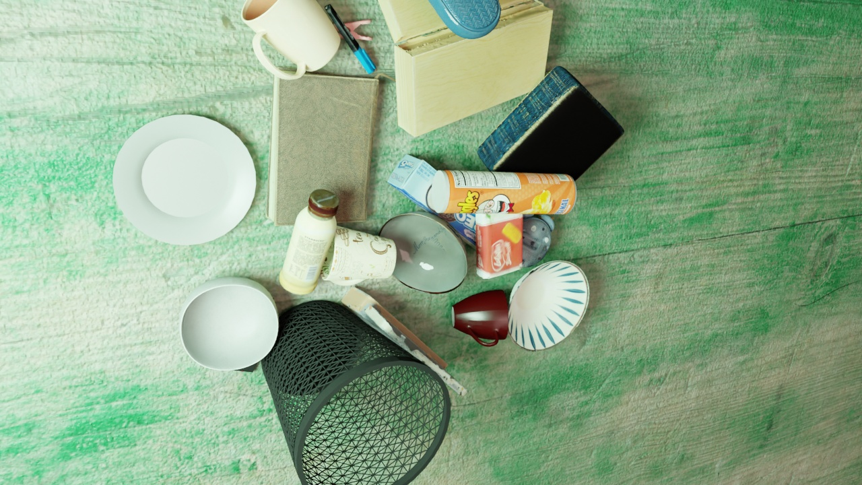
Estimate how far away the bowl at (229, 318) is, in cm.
87.2
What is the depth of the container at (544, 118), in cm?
97.5
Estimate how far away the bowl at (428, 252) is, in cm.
96.3
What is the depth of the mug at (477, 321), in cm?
106.0
